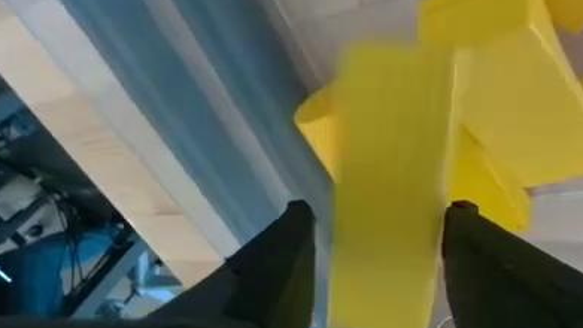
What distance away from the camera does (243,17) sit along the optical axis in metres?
0.17

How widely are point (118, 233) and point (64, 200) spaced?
0.657 feet

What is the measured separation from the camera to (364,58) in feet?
0.32

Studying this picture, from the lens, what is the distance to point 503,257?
76 mm

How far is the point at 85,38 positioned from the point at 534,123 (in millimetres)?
178

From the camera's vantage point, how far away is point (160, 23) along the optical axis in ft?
0.57

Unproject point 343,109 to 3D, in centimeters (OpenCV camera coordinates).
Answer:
(1.1, -1.1, 10.1)

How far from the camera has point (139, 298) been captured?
6.856 feet

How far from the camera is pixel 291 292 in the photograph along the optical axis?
0.259 ft

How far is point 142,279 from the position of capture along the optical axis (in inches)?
79.63

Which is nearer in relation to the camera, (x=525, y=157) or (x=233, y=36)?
(x=525, y=157)

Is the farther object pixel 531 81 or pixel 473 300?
pixel 531 81

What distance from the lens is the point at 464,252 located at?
0.279 feet

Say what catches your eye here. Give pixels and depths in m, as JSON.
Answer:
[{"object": "yellow block", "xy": [388, 203], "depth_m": 0.101}]

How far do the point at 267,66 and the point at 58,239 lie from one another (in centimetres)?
157.9

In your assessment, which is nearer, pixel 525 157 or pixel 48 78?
pixel 525 157

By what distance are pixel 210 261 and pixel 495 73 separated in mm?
260

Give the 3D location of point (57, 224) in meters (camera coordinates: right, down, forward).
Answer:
(-0.775, 0.199, 1.678)
